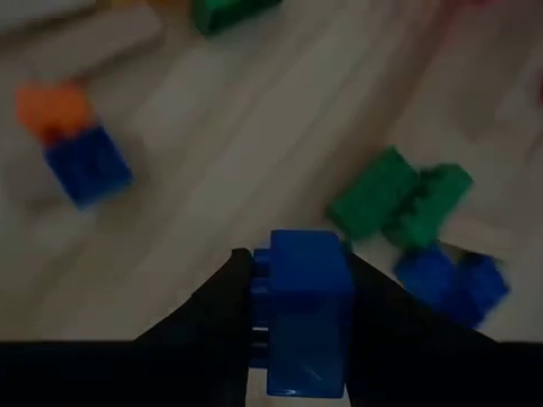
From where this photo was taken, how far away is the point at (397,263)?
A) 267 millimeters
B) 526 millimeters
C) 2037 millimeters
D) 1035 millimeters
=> A
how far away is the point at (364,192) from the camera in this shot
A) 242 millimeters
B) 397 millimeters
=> A
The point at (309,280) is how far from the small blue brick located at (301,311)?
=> 7 millimeters
